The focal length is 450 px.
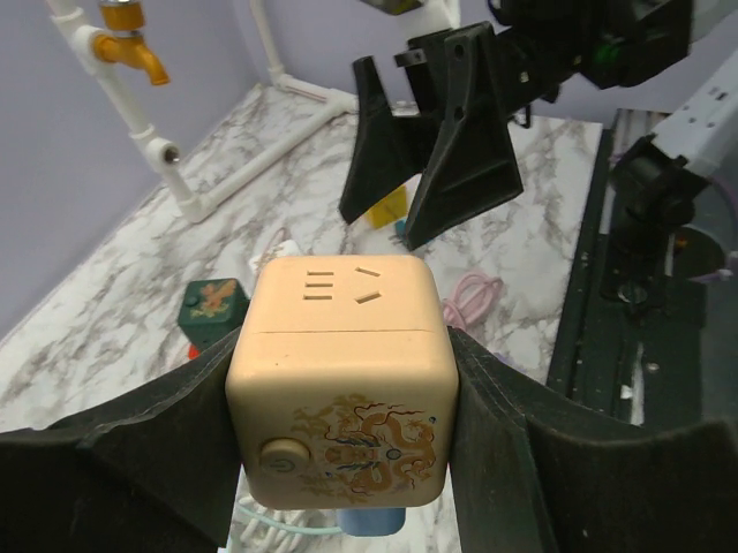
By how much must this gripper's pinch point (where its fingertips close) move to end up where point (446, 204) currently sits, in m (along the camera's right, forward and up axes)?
(0.053, 0.131, 0.067)

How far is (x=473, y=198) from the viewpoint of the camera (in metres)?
0.29

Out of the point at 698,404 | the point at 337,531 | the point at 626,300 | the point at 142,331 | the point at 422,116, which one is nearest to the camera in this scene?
the point at 422,116

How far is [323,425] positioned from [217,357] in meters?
0.03

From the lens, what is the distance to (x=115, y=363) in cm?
59.2

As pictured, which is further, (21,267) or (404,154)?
(21,267)

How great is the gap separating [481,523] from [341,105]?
0.86 metres

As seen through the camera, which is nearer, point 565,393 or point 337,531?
point 337,531

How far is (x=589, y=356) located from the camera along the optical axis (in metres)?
0.51

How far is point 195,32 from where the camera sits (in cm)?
83.3

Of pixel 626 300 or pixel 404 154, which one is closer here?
pixel 404 154

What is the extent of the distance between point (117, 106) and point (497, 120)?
516 mm

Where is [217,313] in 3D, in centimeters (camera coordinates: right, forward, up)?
(-14.8, 43.1, -3.1)

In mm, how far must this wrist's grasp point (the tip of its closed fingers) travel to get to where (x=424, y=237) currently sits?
145

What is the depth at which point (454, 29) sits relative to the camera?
26.5 centimetres

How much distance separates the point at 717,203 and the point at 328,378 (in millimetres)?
725

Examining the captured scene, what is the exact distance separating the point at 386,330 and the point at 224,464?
0.05 metres

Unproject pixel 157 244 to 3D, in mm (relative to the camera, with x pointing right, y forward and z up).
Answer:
(-345, 723, 60)

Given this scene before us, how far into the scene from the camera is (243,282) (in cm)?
64.9

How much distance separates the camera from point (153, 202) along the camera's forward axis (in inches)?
31.24

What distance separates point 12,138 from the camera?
603 millimetres

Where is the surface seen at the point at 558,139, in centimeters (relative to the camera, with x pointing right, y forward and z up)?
(31.2, 75.0, 23.8)

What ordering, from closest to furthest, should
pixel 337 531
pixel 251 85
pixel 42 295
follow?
pixel 337 531
pixel 42 295
pixel 251 85

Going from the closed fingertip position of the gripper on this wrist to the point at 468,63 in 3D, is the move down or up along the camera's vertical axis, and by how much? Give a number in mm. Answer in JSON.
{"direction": "up", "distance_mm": 138}

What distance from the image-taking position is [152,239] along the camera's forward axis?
0.73 m

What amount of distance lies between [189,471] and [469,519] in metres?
0.07

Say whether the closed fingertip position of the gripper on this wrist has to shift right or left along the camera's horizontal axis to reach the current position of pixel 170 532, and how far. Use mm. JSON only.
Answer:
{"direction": "left", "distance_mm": 31}
